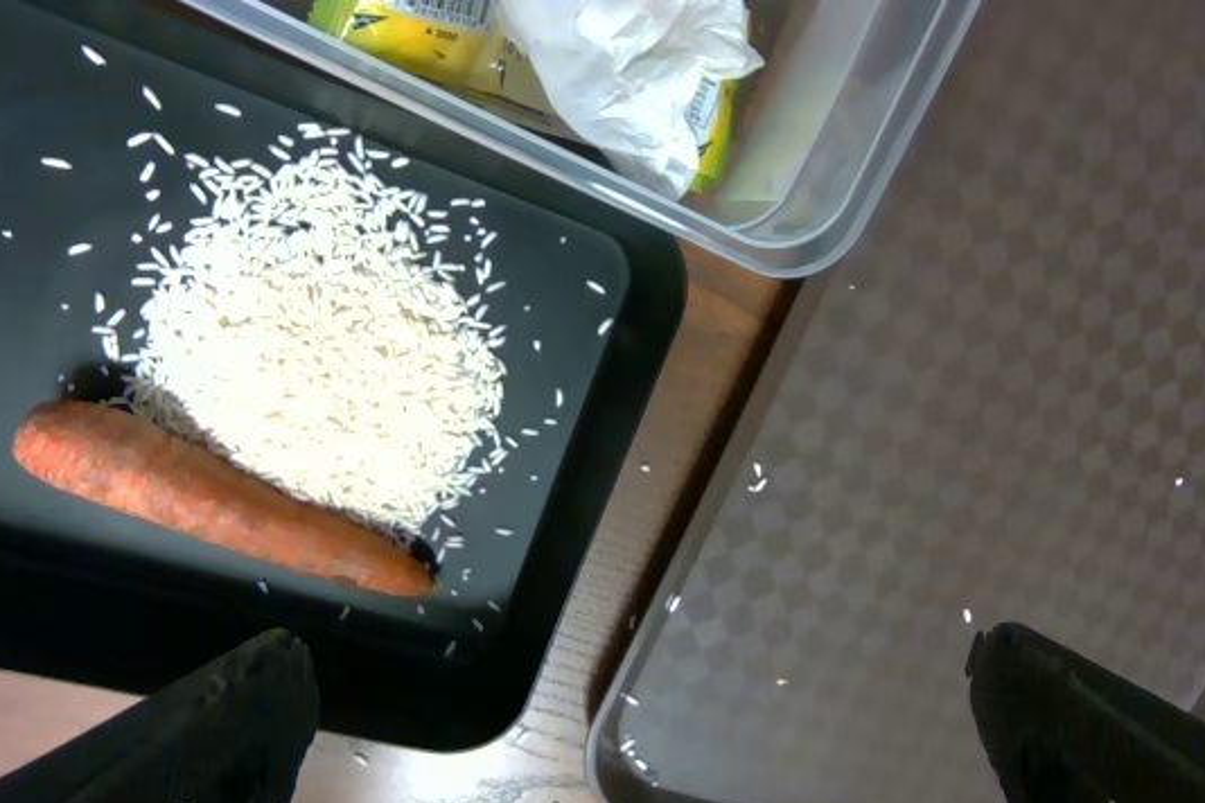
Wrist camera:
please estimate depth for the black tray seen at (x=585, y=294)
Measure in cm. Estimated at 25 centimetres.
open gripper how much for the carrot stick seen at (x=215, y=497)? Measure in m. 0.02 metres, roughly.
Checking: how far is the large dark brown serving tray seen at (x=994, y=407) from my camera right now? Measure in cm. I'd estimate 29 centimetres.
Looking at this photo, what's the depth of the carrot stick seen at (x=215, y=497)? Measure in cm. Around 22 centimetres.
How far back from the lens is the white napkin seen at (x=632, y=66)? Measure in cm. Roughly 21 centimetres.
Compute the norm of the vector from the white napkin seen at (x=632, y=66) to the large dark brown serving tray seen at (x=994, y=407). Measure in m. Approximately 0.19 metres.
